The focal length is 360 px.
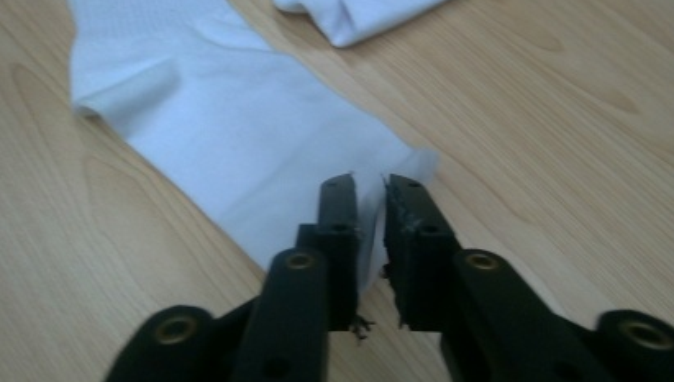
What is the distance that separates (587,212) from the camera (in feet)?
0.55

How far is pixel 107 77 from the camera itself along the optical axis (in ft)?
0.52

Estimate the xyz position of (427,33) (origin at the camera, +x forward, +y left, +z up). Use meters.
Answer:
(0.190, -0.048, 0.084)

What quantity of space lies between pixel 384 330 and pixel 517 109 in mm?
128

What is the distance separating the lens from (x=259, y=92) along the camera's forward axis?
0.541 feet

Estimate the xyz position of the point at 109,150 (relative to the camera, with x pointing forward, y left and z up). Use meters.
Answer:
(0.152, 0.098, 0.018)

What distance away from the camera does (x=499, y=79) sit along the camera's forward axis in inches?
7.30

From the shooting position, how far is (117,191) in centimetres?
14.7

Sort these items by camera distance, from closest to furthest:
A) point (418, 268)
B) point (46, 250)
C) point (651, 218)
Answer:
point (418, 268) < point (46, 250) < point (651, 218)

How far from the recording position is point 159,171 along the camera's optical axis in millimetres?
151

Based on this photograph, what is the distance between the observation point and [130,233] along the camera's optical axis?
142 mm

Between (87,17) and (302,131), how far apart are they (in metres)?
0.12

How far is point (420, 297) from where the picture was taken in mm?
78

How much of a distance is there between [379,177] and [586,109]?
12.3 centimetres

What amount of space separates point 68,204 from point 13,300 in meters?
0.04

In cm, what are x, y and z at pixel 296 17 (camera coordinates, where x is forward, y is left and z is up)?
(18.5, 2.1, 9.1)

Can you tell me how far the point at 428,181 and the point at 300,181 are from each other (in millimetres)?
58

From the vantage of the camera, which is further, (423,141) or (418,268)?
(423,141)

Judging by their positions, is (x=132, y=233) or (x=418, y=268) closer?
(x=418, y=268)

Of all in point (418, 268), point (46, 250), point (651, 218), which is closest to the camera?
point (418, 268)

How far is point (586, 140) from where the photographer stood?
0.589 feet

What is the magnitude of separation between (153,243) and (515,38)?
20.9cm
